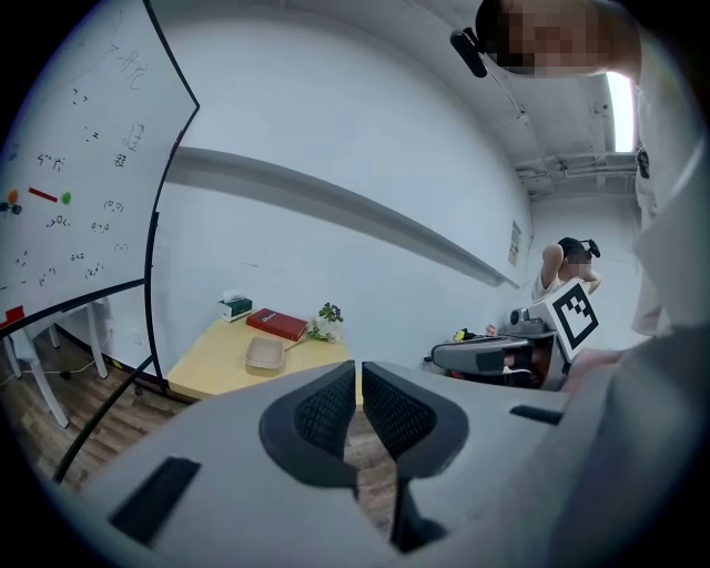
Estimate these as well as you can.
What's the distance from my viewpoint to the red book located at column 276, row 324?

69.6 cm.

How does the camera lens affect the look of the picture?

Fisheye distortion with dark corners

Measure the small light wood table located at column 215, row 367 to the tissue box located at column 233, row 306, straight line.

32.7 cm.

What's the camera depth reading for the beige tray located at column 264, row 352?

46.5 cm.

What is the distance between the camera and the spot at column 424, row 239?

117.3 cm.

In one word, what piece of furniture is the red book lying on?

Table

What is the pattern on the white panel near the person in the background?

It has a black and white square marker pattern, like a simple barcode.

